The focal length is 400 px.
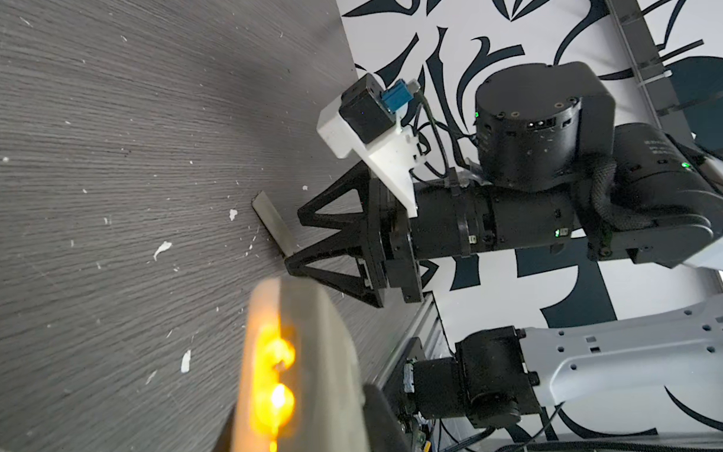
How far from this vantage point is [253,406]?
0.062m

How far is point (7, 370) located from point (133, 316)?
0.191 feet

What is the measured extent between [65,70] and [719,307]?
56.0cm

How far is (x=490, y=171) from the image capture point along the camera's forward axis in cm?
26.9

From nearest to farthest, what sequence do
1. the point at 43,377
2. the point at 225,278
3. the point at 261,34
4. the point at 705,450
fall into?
the point at 43,377
the point at 225,278
the point at 261,34
the point at 705,450

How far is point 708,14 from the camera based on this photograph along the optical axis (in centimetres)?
67.8

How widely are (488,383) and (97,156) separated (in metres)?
0.441

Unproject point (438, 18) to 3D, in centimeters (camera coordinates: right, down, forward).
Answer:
(14.9, -38.7, 78.5)

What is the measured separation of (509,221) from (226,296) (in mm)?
198

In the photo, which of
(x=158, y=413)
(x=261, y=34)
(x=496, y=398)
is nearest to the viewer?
(x=158, y=413)

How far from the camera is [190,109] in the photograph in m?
0.269

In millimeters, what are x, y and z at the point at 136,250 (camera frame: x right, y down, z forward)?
(-122, 12, 201)

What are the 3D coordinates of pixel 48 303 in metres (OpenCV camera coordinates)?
(-0.132, 0.031, 0.154)

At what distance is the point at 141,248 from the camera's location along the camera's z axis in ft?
0.672

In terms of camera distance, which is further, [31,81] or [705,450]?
[705,450]

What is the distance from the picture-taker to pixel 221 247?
0.270m

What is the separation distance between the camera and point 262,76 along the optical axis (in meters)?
0.387

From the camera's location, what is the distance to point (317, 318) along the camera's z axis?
0.072 meters

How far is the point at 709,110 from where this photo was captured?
0.689m

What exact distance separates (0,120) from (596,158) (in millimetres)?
316

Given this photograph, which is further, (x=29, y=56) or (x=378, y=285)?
(x=378, y=285)

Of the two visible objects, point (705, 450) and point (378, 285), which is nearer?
point (378, 285)

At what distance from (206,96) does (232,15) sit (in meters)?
0.120
